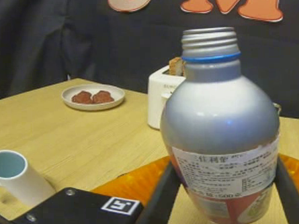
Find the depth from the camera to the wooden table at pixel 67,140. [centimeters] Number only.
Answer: 48.7
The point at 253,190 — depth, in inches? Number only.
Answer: 4.4
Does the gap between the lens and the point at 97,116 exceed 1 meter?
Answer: no
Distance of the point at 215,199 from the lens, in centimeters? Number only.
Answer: 11.8
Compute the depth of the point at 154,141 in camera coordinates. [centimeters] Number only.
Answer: 51.4
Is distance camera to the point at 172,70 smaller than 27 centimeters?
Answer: no
